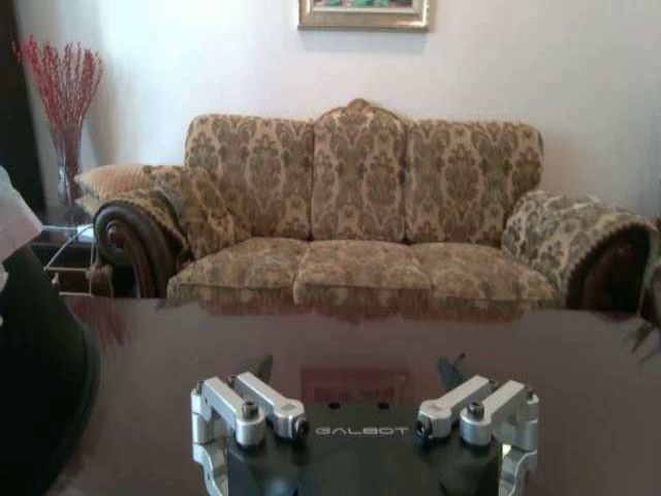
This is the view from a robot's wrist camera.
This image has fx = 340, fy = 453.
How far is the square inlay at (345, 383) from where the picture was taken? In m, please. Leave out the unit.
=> 0.66
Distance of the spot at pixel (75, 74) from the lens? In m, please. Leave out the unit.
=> 2.13
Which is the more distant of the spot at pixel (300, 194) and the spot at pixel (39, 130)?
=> spot at pixel (39, 130)
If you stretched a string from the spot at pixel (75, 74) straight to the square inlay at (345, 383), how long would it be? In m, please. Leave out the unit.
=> 2.45
